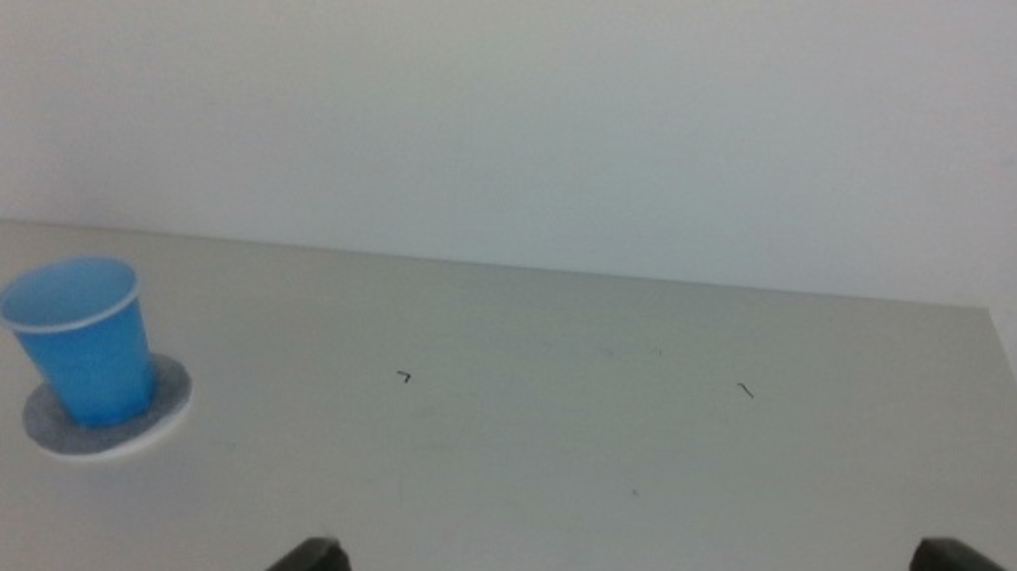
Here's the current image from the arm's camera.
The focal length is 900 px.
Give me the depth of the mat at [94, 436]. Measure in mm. Roughly 493 mm.
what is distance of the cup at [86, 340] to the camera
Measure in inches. Roughly 18.2 in.
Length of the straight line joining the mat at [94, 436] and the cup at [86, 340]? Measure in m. Roughly 0.061 m.
